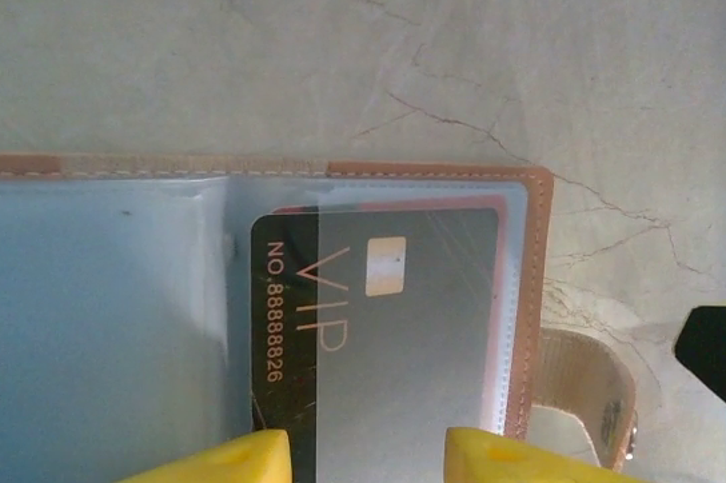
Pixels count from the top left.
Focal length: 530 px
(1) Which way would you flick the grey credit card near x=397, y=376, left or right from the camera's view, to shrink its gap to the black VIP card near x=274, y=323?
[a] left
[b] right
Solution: [a]
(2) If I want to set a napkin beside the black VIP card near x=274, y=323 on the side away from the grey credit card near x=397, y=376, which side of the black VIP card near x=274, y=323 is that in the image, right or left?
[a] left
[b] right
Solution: [a]
